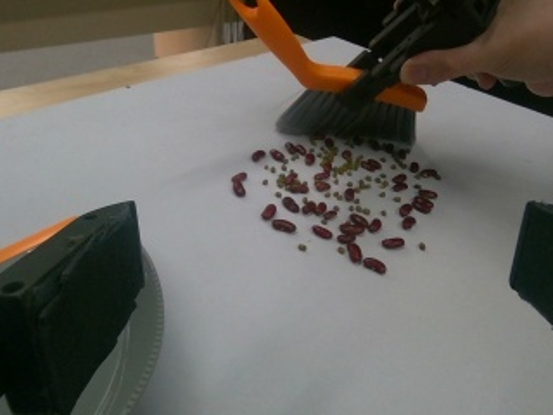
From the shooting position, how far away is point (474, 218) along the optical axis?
0.305m

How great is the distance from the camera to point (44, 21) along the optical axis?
1.271 meters

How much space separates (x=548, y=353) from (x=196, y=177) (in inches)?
10.51

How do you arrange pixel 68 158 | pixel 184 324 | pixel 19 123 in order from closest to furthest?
pixel 184 324 < pixel 68 158 < pixel 19 123

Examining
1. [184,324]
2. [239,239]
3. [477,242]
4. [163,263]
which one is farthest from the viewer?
[477,242]

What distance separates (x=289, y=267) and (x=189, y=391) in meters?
0.096

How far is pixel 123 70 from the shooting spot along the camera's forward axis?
0.499 metres

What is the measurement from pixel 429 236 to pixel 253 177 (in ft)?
0.485

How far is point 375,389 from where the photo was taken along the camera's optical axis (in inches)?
7.37

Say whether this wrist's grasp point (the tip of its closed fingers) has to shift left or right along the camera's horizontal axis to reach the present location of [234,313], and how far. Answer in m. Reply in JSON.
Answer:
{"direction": "left", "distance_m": 0.037}

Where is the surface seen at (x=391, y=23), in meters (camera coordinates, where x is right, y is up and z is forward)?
(0.097, 0.155, 0.312)

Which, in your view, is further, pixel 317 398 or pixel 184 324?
pixel 184 324

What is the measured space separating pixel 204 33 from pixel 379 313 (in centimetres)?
173.2

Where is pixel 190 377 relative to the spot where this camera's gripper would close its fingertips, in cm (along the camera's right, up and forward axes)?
(-5.4, -7.6, 7.0)

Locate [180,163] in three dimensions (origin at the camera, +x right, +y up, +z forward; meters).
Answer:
(-0.081, 0.037, 0.319)

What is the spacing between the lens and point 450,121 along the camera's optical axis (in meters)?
0.446

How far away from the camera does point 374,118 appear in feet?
1.221

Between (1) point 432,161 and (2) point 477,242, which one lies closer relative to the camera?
(2) point 477,242

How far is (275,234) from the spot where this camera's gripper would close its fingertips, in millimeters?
154

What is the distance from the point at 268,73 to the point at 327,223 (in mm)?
294

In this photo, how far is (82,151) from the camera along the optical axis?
0.318 meters

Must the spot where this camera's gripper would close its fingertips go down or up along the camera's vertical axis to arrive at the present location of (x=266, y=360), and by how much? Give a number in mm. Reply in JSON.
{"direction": "down", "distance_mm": 72}

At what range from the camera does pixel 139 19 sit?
1464mm

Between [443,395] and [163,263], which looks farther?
[163,263]

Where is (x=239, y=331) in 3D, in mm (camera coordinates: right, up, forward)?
(-20, -68, 206)

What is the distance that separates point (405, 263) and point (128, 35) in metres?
1.553

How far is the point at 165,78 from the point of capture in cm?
44.7
